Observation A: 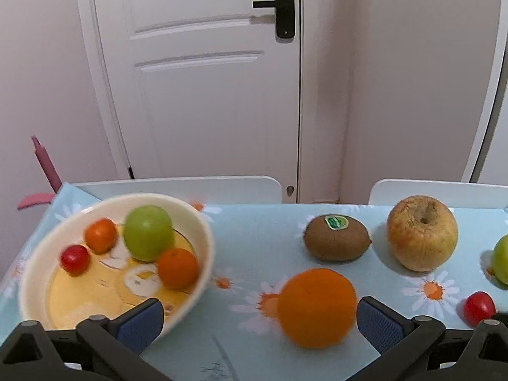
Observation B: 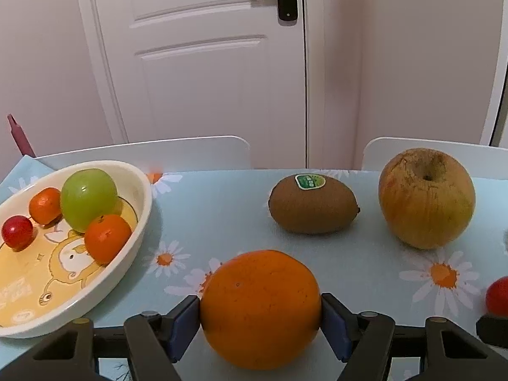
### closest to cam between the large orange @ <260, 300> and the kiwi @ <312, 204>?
the large orange

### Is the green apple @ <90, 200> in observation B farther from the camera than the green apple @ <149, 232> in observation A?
no

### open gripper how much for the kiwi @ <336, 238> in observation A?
4.5 centimetres

